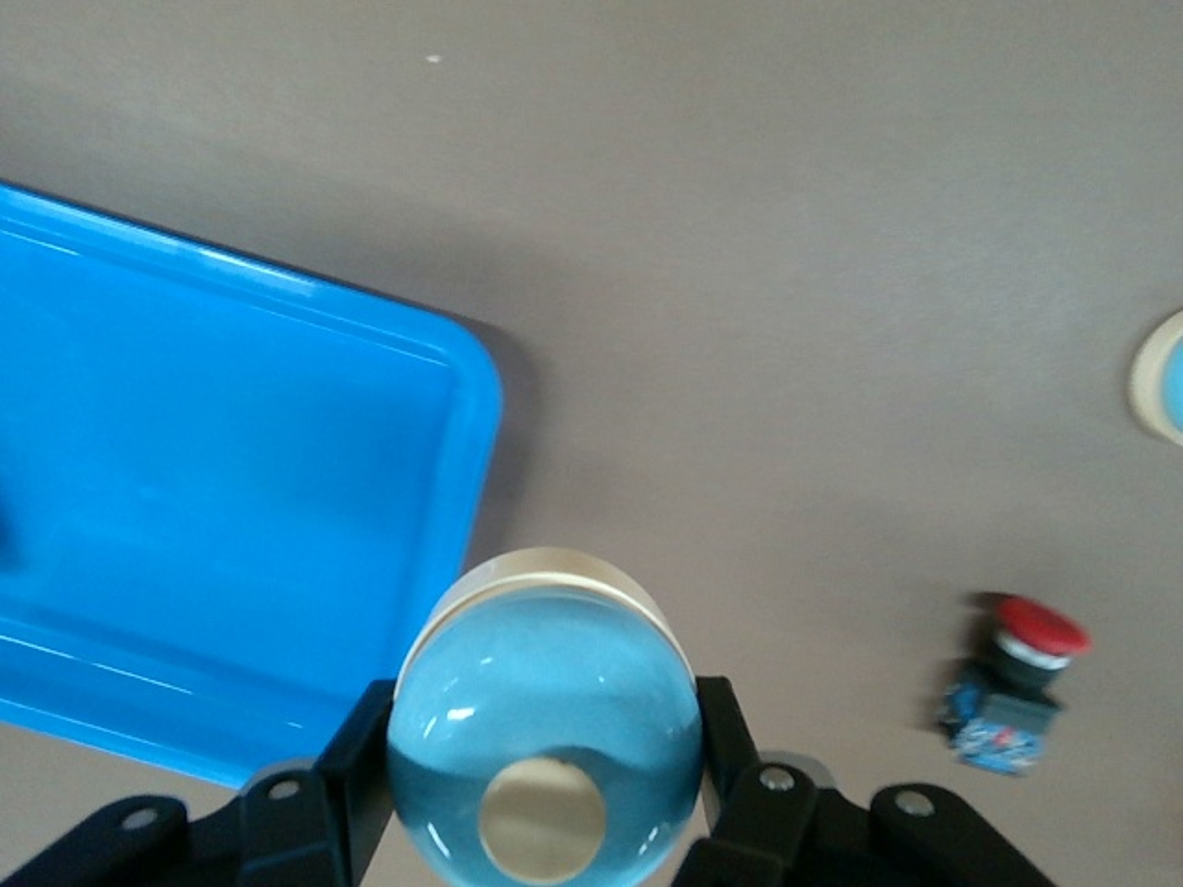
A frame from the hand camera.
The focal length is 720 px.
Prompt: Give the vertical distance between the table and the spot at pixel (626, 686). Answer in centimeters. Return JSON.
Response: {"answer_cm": 22.2}

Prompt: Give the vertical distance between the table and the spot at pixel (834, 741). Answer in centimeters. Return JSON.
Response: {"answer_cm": 0.0}

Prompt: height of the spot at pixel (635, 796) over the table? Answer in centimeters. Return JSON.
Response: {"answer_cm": 22.8}

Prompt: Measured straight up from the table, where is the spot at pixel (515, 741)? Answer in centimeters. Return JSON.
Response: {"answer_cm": 22.9}

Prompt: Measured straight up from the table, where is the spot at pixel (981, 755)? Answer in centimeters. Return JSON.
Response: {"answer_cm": 2.8}

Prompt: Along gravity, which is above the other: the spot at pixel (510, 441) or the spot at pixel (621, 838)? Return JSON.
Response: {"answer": "spot at pixel (621, 838)"}

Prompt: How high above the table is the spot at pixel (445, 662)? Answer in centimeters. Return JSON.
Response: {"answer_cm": 22.0}

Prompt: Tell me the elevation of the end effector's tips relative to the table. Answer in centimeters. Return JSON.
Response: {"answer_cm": 18.5}

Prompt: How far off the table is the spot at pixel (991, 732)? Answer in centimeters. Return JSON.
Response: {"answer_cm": 2.9}

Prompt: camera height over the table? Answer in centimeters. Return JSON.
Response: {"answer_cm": 32.9}

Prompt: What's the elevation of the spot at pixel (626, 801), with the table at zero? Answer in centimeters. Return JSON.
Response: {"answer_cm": 22.9}

